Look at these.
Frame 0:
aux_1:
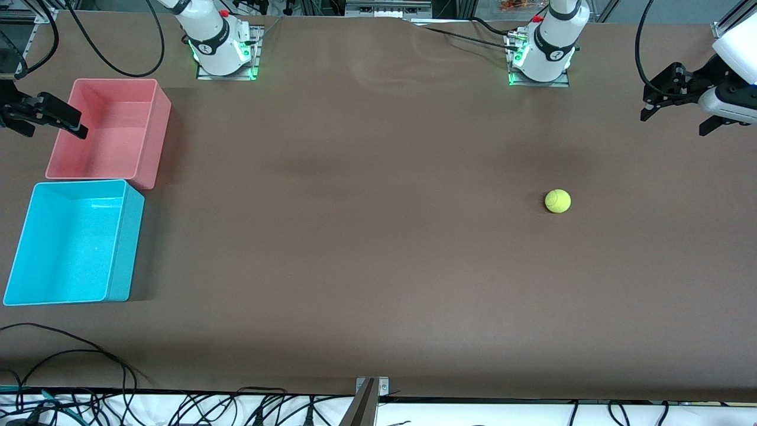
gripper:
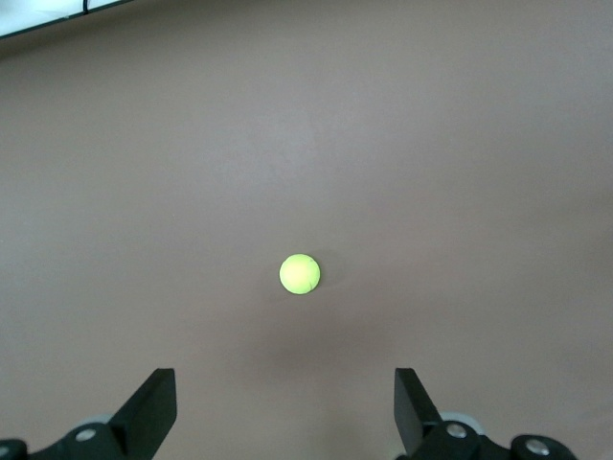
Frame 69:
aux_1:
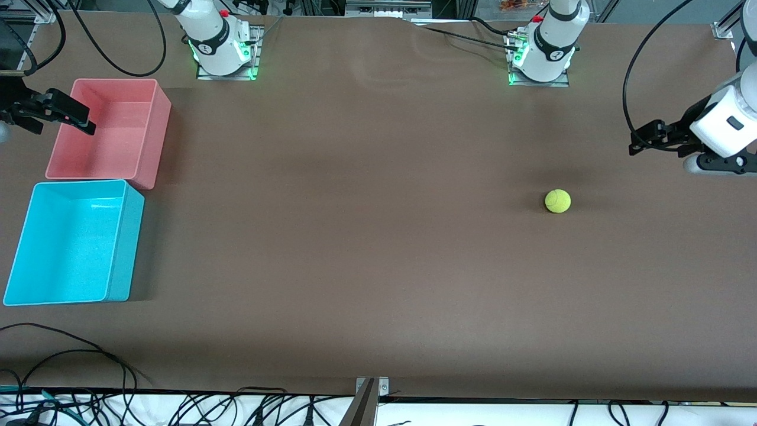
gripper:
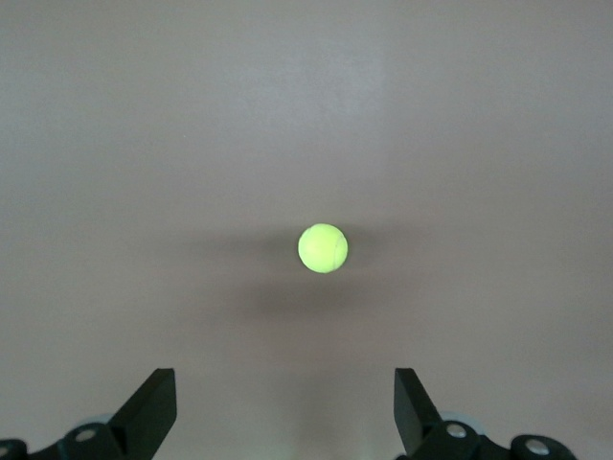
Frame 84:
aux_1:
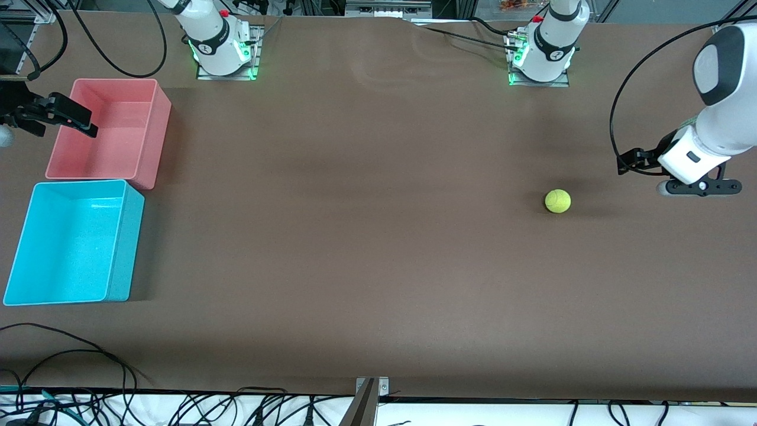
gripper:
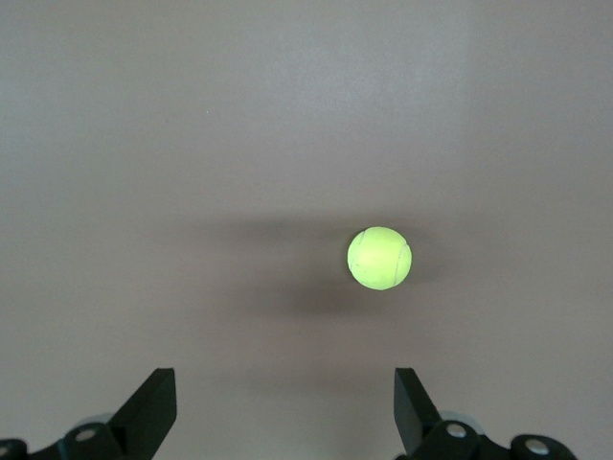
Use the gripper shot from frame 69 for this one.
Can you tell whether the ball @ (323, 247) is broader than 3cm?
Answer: yes
